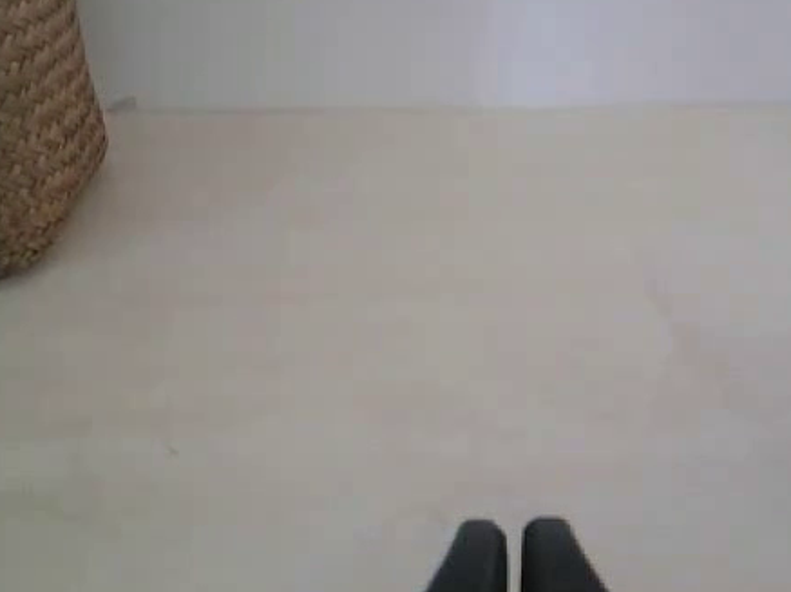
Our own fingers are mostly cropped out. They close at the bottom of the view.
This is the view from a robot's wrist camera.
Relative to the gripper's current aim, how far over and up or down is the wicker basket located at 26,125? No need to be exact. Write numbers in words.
Left two hundred forty-one millimetres, up eighteen millimetres
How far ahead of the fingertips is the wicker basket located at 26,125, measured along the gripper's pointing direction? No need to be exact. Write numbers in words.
Three hundred fifty-six millimetres
